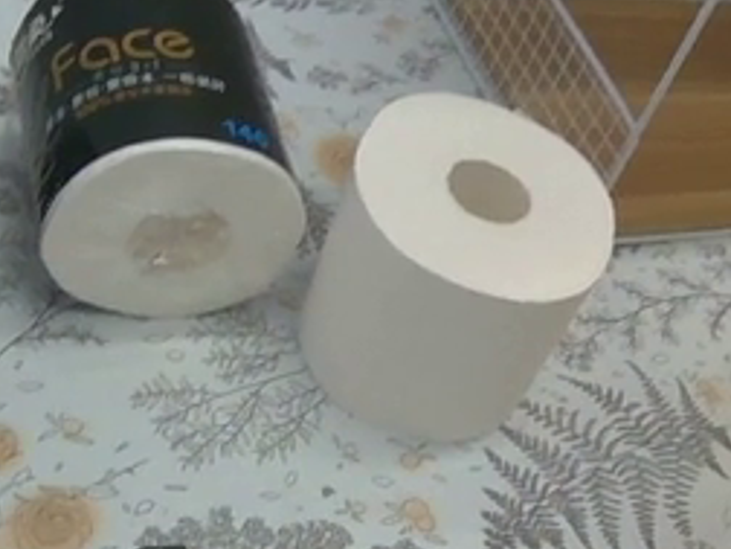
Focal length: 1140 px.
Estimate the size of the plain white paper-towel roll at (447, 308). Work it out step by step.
Physical size: about 14.2 cm
Endpoints: (404, 434), (514, 115)
Size in the image = sqrt((514 - 404)^2 + (434 - 115)^2) = 337 px
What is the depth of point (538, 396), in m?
0.54
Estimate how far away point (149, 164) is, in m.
0.41
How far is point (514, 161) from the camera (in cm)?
46.8
